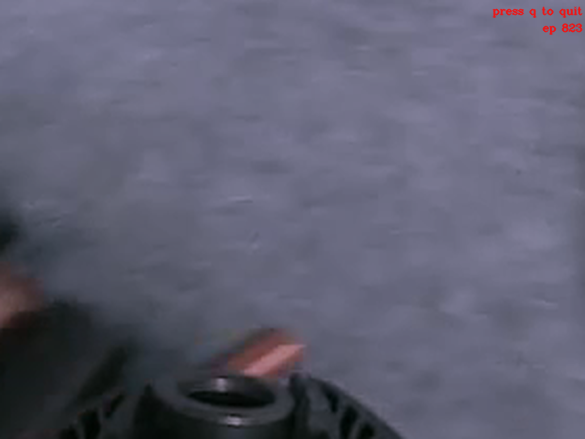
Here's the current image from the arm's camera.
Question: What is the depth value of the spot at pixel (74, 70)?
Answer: About 22.9 centimetres from the camera.

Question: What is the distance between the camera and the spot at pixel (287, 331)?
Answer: The spot at pixel (287, 331) sits about 19.1 centimetres away.

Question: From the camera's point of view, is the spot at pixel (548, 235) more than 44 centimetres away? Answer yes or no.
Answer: No.

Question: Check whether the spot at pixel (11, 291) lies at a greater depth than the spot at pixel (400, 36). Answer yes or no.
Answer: No.

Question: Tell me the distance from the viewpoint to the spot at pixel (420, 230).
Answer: About 20.6 centimetres from the camera.

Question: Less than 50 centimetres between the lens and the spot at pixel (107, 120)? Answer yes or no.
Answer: Yes.

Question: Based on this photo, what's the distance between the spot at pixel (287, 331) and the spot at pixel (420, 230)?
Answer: I'd say 3.9 centimetres.

